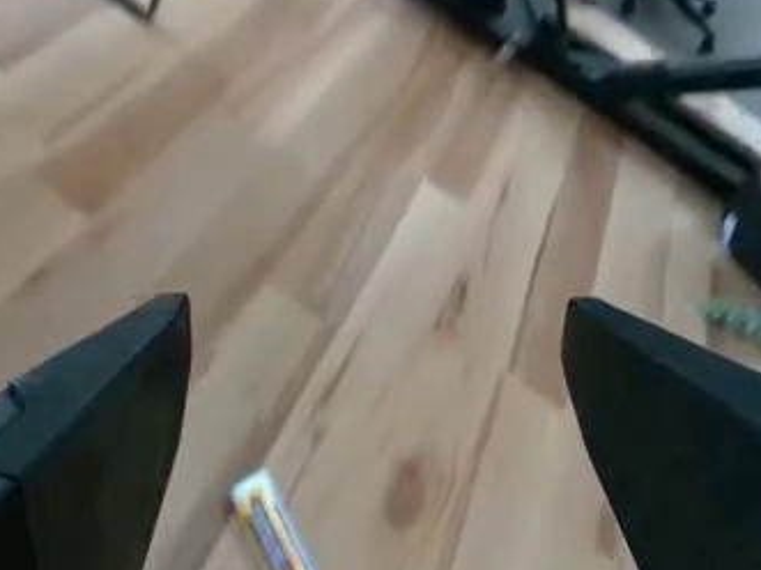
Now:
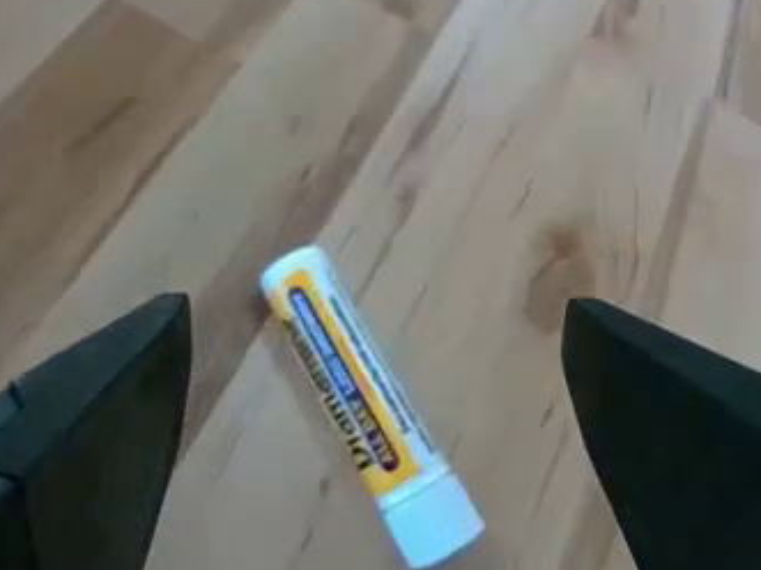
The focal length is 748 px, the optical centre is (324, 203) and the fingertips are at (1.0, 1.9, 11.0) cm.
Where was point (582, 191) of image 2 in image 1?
[423, 435]
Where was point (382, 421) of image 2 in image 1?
out of view
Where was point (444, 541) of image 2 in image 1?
out of view
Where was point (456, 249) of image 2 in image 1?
[345, 472]
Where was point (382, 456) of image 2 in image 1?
out of view
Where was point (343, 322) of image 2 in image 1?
[280, 519]
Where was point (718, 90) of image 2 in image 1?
[510, 365]
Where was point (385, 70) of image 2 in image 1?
[305, 350]
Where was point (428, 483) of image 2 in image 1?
out of view
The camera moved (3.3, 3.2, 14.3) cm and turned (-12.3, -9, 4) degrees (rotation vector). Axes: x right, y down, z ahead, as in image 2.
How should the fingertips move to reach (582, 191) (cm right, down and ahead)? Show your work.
Match in image 1: (423, 435)
Lens distortion: small
With the camera's turn undone = (423, 435) rotated by (12.3, 9, -4) degrees = (550, 261)
Disparity in y = 261 − 191 = 70 px
Pixels from centre = 261 − 203 = 58 px
Depth = (focal length × move down − pixels from centre × move ahead) / disparity = (748 × 3.2 − 58 × 14.3) / 70 = (2393.6 − 829.4) / 70 = 1564.2 / 70 = 22.3 cm
Right of the camera = (x − centre x) × depth / focal length = (582 − 324) × 22.3 / 748 = 7.7 cm
Down from the camera = (y − centre y) × depth / focal length = (191 − 203) × 22.3 / 748 = -0.4 cm
Offset = (right, down, depth) − fingertips = (7.7, -0.4, 22.3) − (1.0, 1.9, 11.0) = (6.7, -2.3, 11.3) cm
Would closing now pinch that exact spot? no
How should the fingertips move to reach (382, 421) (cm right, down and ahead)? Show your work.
Match in image 1: out of view, so can't triangulate
Depth by eye ≈ 16.8 cm
Right of the camera = (x − centre x) × depth / focal length = (382 − 324) × 16.8 / 748 = 1.3 cm
Down from the camera = (y − centre y) × depth / focal length = (421 − 203) × 16.8 / 748 = 4.9 cm
Offset = (right, down, depth) − fingertips = (1.3, 4.9, 16.8) − (1.0, 1.9, 11.0) = (0.3, 3.0, 5.8) cm
Would closing now pinch that exact spot? no
